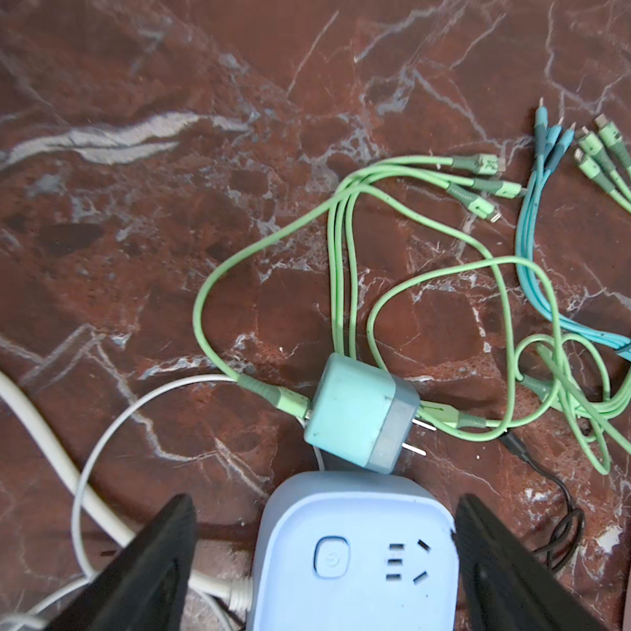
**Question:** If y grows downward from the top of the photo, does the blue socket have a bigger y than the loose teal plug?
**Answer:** yes

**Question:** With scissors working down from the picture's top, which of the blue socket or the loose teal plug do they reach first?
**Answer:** the loose teal plug

